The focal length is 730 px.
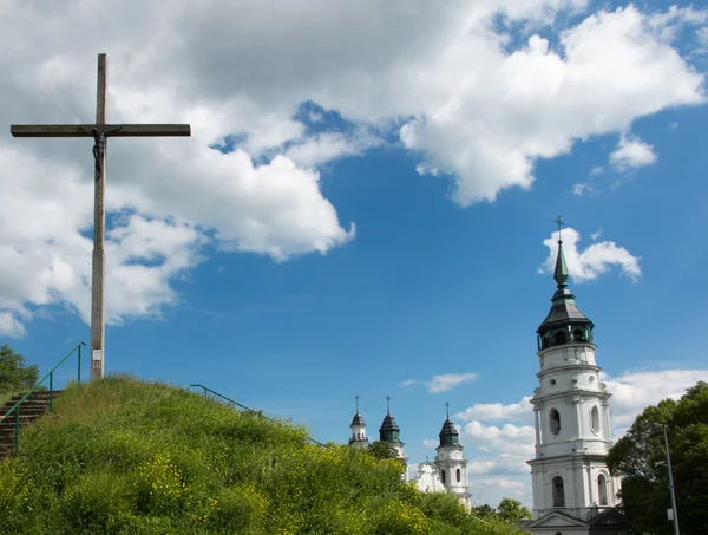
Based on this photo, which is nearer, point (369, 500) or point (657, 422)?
point (369, 500)

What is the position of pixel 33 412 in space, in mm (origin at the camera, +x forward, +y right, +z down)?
(15945, -7005, 3174)

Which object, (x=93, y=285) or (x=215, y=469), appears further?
(x=93, y=285)

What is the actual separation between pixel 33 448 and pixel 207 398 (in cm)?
606

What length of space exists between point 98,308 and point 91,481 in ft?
23.9

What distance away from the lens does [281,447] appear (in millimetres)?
15523

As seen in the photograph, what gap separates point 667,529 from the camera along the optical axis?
1831 inches

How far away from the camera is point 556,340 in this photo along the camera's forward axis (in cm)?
7719

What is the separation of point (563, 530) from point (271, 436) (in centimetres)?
5969

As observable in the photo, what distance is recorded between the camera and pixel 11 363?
5000 cm

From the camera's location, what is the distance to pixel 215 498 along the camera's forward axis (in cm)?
1259

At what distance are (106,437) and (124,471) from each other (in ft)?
4.03

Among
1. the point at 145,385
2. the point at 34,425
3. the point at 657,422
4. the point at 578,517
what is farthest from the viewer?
the point at 578,517

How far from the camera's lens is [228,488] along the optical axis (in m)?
13.2

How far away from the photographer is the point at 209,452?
1447 centimetres

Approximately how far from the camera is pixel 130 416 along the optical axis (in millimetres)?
15586

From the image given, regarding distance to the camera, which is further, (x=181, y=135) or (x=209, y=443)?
(x=181, y=135)

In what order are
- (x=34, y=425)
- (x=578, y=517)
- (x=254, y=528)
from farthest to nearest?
(x=578, y=517)
(x=34, y=425)
(x=254, y=528)

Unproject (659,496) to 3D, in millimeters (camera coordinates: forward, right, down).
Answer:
(48250, 20182, 15147)

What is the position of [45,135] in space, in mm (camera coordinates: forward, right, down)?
(19219, -8132, -3483)

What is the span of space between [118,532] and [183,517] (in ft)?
3.59

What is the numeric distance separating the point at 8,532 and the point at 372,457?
7816mm

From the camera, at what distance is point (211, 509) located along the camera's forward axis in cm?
1229
